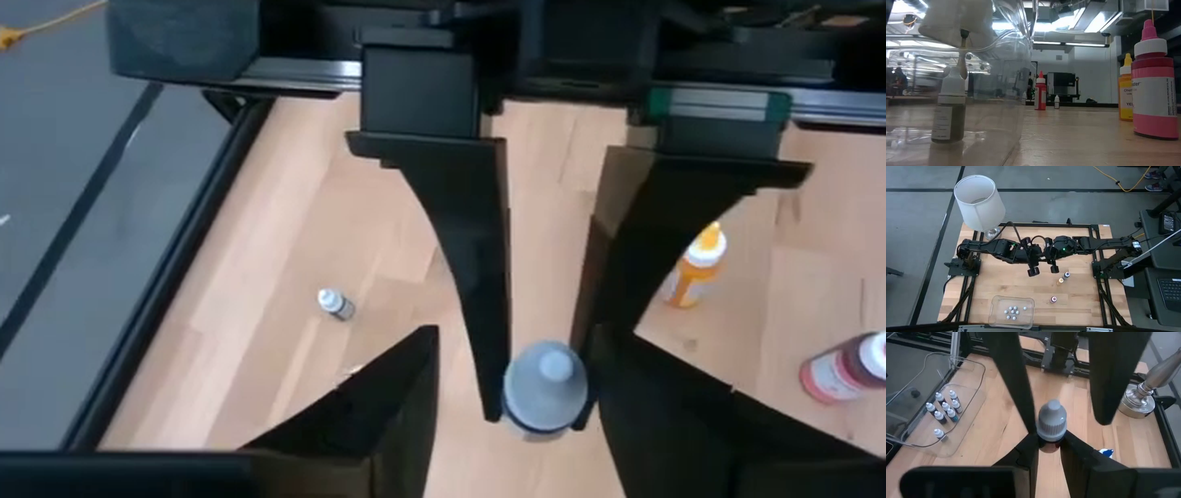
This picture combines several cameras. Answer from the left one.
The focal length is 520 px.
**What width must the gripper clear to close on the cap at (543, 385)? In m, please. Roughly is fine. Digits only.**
0.02

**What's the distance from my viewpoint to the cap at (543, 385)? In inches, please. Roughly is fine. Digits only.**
4

